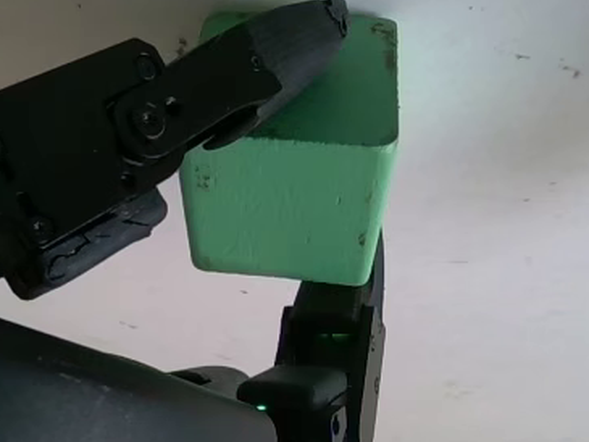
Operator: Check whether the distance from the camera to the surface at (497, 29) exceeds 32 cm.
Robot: no
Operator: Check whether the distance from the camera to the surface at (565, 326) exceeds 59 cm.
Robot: no
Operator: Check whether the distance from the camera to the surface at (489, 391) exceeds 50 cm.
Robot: no
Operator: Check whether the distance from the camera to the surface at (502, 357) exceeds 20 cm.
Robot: yes
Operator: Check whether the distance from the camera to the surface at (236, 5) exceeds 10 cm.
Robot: yes
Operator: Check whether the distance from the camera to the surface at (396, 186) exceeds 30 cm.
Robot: no
